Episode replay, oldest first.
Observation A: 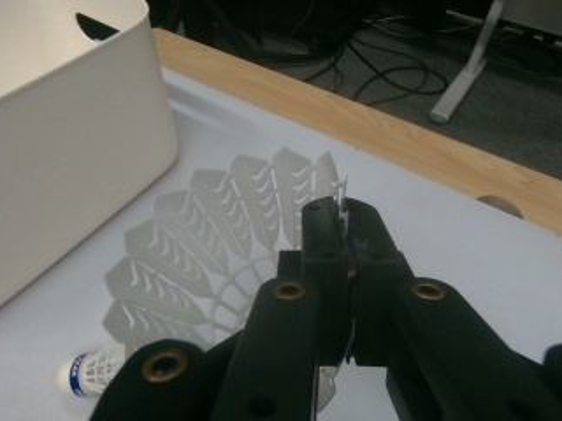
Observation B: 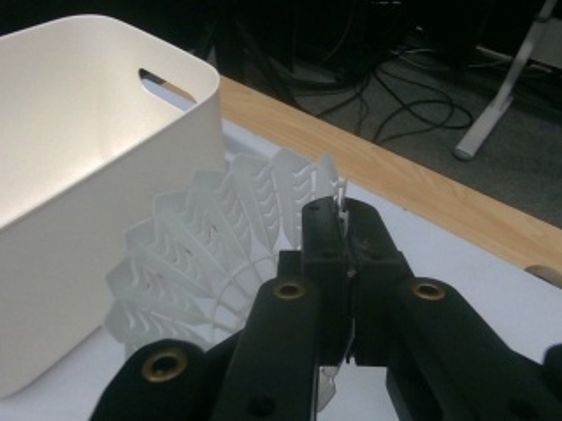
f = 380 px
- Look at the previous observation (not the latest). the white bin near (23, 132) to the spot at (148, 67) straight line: 97 mm
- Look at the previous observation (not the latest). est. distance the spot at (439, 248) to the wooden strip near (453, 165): 132 mm
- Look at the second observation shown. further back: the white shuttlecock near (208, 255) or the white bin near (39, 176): the white bin
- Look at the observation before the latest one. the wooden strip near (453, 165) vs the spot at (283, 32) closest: the wooden strip near (453, 165)
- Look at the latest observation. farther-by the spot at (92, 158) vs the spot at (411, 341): 354 mm
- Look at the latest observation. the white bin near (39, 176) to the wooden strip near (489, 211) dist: 474 mm
